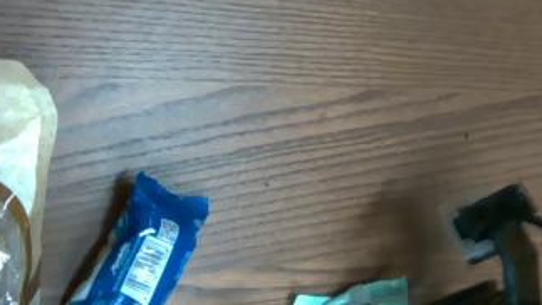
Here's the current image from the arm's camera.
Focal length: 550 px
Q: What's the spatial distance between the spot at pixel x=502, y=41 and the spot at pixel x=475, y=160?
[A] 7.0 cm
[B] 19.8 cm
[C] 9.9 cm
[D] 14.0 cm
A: C
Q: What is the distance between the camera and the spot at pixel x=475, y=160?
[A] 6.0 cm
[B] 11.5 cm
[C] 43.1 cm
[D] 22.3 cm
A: C
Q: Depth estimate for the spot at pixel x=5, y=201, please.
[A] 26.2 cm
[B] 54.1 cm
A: A
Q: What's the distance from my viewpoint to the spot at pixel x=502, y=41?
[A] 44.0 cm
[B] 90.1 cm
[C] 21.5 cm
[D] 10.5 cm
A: A
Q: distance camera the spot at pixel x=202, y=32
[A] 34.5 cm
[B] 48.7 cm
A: A
